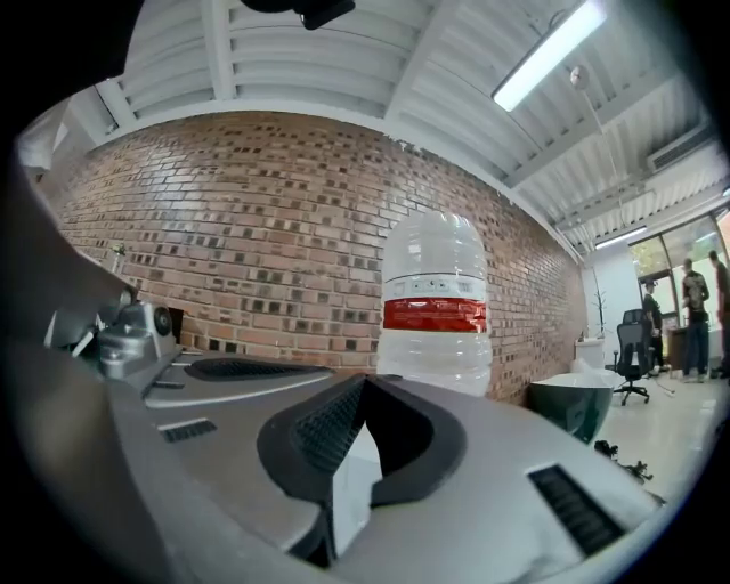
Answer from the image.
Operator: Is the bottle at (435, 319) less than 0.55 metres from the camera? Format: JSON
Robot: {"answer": true}
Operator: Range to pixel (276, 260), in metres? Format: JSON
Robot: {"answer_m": 0.644}
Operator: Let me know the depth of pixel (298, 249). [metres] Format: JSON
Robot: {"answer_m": 0.678}
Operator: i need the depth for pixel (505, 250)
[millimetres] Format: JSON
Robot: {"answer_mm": 1129}
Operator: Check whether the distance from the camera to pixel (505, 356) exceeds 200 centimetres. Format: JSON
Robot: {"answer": false}
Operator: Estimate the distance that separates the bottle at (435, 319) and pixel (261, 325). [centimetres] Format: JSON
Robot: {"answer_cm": 60.4}
